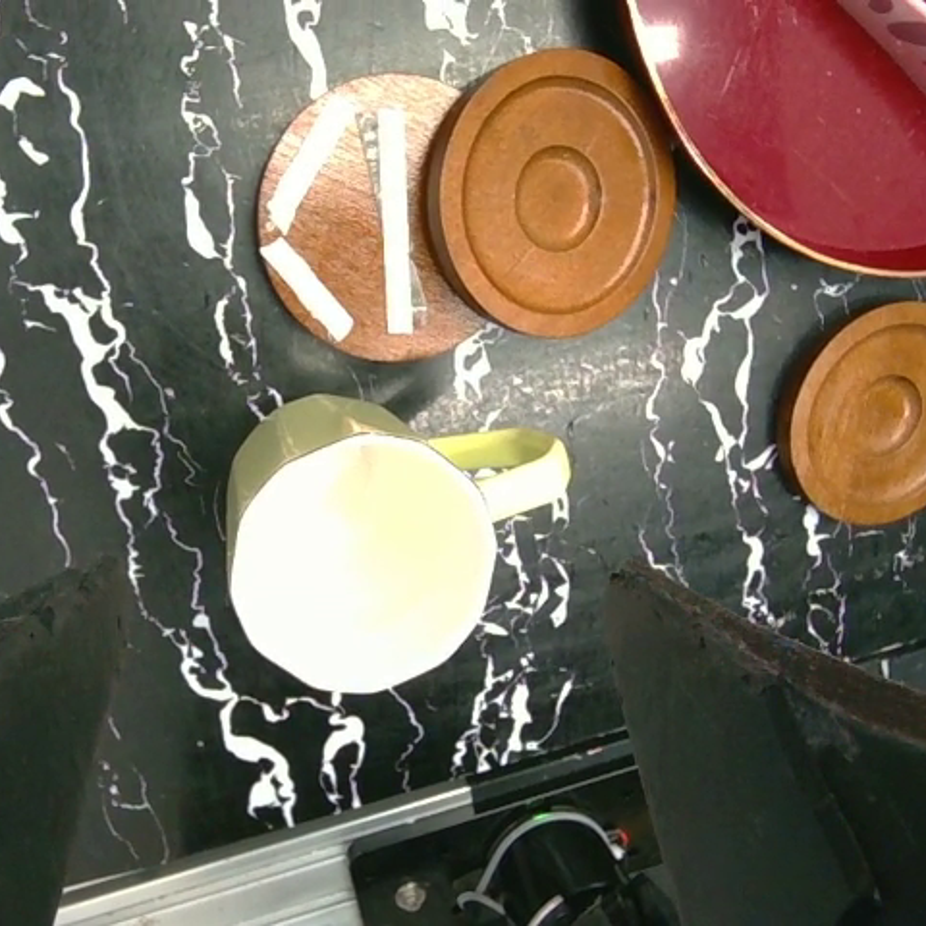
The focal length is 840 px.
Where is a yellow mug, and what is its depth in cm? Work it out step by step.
Location: (359, 510)
Edges: (228, 525), (490, 570)
Apparent size = sqrt((490 - 228)^2 + (570 - 525)^2) = 266 px
Real size ≈ 8.2 cm
Depth = focal length * real size / apparent size = 840 * 8.2 / 266 = 25.9 cm
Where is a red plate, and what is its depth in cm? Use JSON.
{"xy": [859, 168], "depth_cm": 36.7}
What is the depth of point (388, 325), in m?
0.34
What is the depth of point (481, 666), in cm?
40.4
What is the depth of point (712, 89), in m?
0.34
